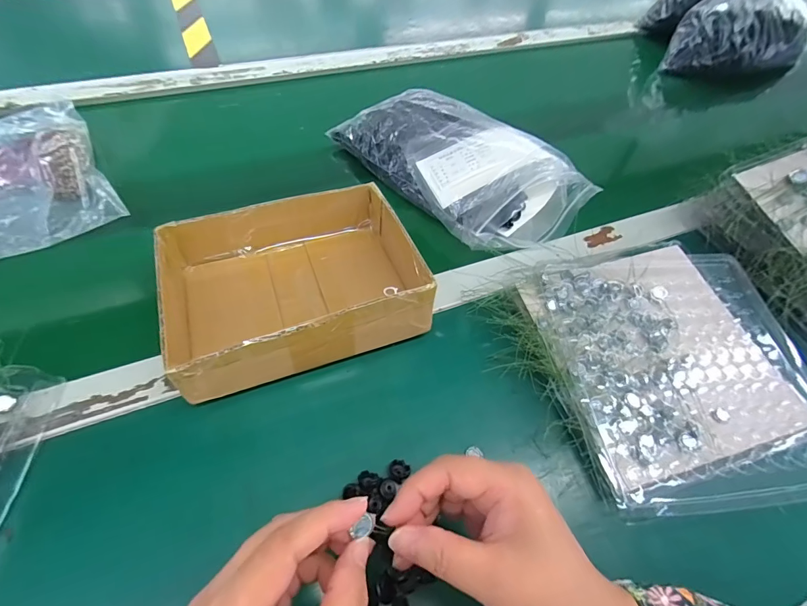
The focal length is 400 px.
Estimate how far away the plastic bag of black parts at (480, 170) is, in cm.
46.3
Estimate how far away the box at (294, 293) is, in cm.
35.1
